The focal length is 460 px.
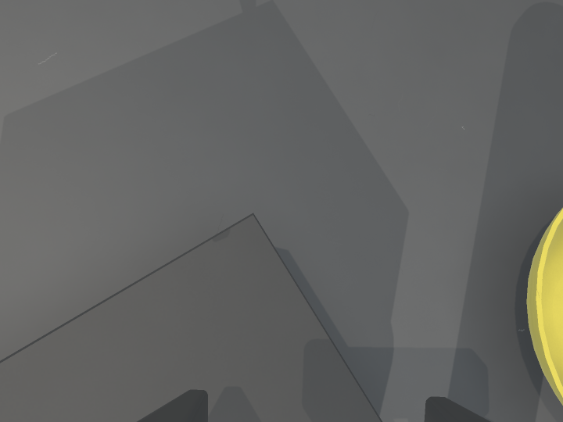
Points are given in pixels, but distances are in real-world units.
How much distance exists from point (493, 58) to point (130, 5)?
0.236 m

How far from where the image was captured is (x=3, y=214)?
0.745 feet

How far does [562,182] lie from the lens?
0.303 metres

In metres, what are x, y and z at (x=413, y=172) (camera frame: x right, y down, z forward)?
(0.081, -0.024, 0.281)

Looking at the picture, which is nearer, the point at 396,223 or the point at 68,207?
the point at 68,207

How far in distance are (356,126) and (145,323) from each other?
174 millimetres

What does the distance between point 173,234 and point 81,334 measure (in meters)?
0.087

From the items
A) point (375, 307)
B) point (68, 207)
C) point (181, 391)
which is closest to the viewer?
point (181, 391)

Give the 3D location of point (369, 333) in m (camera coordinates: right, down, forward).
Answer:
(0.049, 0.068, 0.254)

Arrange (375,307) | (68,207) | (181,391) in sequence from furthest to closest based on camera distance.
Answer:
(375,307) > (68,207) > (181,391)

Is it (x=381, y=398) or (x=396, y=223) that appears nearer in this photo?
(x=381, y=398)

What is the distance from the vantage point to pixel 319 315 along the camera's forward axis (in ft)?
0.821

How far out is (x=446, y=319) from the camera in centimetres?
26.6

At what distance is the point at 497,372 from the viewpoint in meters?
0.266

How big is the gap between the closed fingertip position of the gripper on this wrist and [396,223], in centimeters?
15.4

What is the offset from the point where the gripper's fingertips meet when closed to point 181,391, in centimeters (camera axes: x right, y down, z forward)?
(-4.7, 0.5, 2.7)

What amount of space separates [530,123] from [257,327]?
0.243 metres

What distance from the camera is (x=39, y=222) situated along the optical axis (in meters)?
0.230

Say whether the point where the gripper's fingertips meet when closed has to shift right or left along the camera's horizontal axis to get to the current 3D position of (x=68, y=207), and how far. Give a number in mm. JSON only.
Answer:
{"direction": "left", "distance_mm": 120}

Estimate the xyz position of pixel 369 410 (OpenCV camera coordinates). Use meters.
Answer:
(0.034, 0.078, 0.179)

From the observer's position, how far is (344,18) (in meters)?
0.293

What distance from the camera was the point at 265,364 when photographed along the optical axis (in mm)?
174

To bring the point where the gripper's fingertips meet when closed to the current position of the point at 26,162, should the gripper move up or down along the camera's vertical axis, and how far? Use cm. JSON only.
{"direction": "up", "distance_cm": 8.5}

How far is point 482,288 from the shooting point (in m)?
0.274

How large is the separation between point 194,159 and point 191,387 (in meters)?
0.128

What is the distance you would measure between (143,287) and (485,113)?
245 mm
